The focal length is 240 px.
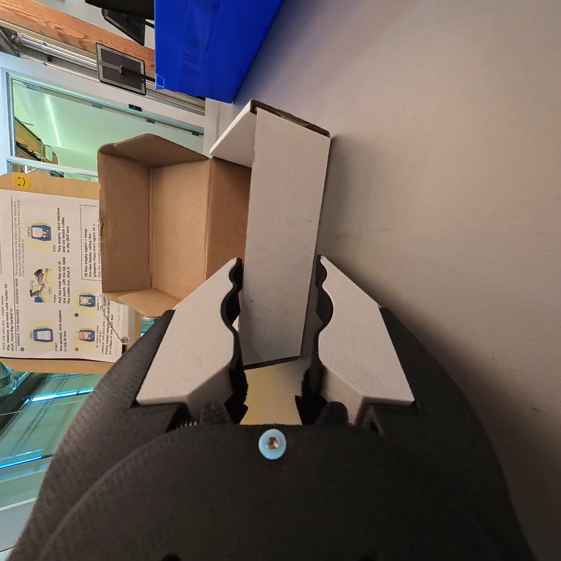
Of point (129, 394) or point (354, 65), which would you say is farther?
point (354, 65)

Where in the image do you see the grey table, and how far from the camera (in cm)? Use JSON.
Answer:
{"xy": [440, 212], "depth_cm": 9.1}

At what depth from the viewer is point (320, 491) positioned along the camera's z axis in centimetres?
4.4

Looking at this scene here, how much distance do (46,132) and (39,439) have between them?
4.43 m

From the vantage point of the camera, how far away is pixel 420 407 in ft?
0.20

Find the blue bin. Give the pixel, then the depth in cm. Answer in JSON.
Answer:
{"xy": [200, 45], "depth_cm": 25.2}

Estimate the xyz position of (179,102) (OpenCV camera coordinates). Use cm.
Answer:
(-166.2, -293.6, 388.7)

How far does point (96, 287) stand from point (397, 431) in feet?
1.64

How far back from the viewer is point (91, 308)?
41.5 centimetres

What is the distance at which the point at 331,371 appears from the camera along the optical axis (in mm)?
69

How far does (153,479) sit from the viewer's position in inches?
1.79

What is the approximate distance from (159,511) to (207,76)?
1.308ft

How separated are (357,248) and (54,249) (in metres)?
0.50

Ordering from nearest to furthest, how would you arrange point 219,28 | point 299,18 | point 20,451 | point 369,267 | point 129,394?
point 129,394, point 369,267, point 299,18, point 219,28, point 20,451

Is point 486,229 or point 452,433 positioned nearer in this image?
point 452,433

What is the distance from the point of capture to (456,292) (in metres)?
0.09

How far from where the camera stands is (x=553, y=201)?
0.07 metres

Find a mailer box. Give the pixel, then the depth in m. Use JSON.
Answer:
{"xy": [285, 212], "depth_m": 0.141}

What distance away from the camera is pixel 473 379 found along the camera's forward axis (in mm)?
80

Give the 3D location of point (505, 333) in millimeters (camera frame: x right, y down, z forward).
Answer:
(70, 16, 73)
